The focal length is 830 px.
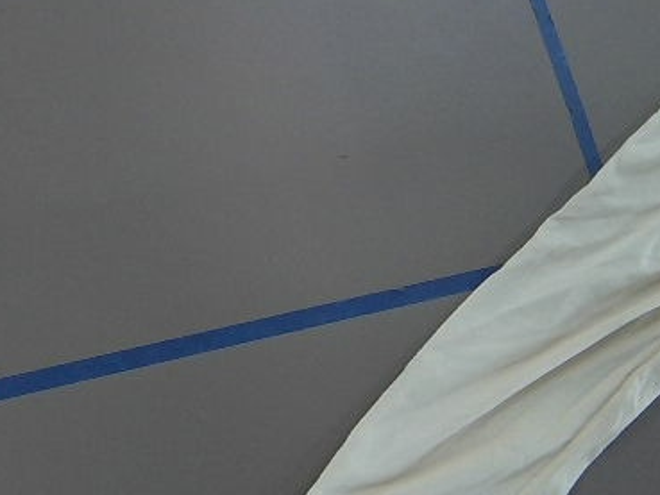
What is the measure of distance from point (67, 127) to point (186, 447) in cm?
16.9

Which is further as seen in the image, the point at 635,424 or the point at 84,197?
the point at 635,424

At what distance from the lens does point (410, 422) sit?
419 mm

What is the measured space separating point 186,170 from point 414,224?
12.3 cm

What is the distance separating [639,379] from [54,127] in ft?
1.070

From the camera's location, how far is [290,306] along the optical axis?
1.378ft

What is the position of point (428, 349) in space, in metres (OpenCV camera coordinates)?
(0.049, 0.051, 0.432)

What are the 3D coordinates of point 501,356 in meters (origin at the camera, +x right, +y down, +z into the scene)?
(0.087, 0.055, 0.439)

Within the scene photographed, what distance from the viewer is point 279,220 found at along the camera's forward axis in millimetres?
428

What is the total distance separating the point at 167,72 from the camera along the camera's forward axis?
42.9 cm

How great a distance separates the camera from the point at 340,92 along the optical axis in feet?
1.489

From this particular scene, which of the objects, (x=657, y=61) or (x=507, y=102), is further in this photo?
(x=657, y=61)

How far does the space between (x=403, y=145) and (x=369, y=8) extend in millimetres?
83

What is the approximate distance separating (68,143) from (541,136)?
0.259m

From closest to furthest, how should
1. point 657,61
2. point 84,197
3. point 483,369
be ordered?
point 84,197 → point 483,369 → point 657,61

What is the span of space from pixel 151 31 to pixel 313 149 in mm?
107

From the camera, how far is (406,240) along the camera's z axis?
0.445 m

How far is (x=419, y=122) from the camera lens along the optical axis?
1.516 ft

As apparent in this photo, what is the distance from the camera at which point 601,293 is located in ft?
1.511

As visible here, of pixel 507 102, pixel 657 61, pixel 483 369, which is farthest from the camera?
pixel 657 61

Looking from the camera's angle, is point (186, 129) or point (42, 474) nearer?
point (42, 474)

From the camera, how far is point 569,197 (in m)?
0.477

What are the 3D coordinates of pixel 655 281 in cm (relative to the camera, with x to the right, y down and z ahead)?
(17.4, 1.8, 47.1)
